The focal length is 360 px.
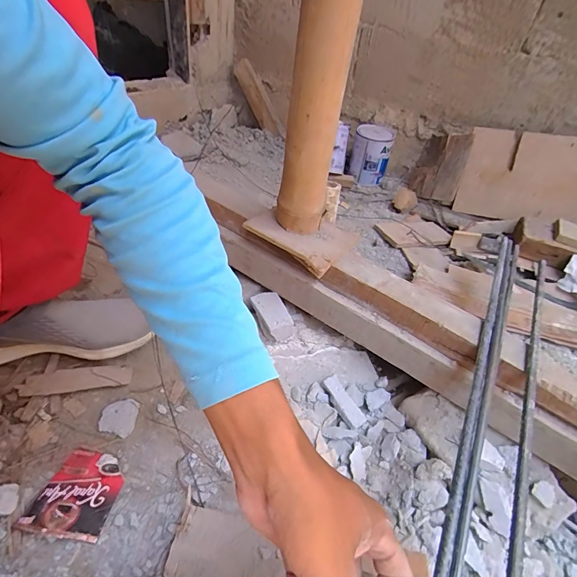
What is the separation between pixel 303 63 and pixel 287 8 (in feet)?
2.60

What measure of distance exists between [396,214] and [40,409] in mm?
816

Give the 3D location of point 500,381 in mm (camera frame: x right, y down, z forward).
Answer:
(256, 112, 438)

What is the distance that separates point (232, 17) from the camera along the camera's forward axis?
107.6 cm

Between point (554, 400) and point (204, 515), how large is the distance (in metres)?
0.41

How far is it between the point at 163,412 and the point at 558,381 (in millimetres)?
488

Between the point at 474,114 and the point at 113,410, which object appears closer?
the point at 113,410

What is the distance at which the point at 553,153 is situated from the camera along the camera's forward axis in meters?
0.78

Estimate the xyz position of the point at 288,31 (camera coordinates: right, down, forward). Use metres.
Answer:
(0.001, -0.735, 1.040)

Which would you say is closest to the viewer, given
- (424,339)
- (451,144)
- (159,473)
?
(159,473)

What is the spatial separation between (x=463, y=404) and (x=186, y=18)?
3.717 feet

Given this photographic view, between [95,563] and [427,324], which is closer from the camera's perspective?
[95,563]

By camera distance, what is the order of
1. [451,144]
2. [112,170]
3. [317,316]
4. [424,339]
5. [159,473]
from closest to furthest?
[112,170] < [159,473] < [424,339] < [317,316] < [451,144]

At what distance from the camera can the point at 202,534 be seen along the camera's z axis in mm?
368

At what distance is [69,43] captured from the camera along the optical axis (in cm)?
21.9

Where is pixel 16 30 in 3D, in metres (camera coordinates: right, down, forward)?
(-0.140, -0.133, 0.187)

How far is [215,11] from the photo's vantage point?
3.342 ft

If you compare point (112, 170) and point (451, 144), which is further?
point (451, 144)

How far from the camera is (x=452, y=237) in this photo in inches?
32.05

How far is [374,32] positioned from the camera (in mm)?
908

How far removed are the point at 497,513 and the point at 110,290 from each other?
66.4 centimetres

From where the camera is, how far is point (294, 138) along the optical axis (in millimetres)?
461

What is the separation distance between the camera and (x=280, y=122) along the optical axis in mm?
1148
